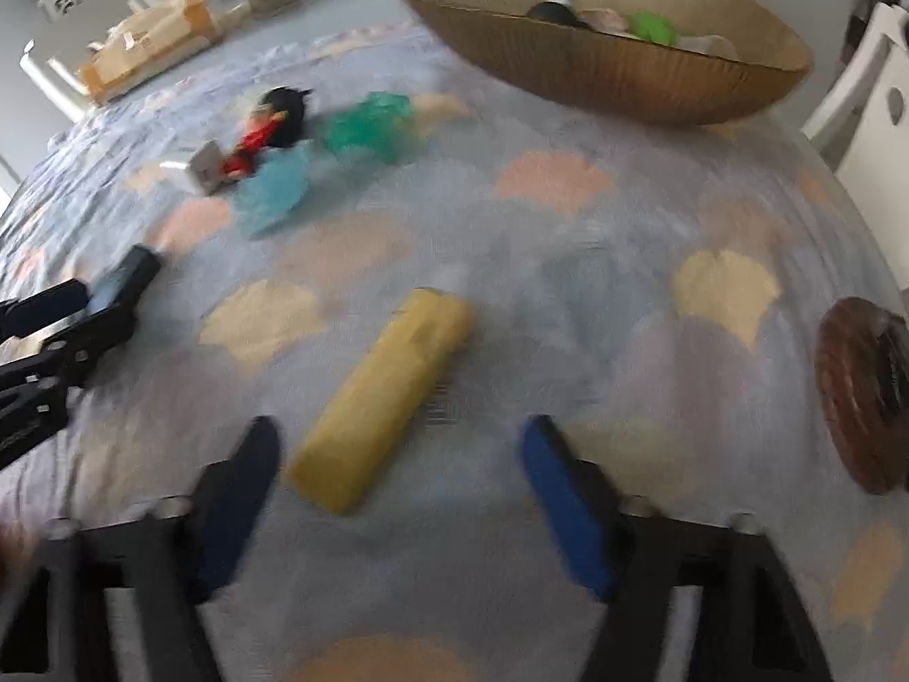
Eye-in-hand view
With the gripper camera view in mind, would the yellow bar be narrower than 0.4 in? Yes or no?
No

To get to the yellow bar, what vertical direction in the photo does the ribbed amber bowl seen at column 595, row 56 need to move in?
Down

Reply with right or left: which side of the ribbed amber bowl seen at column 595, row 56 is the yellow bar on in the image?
Left

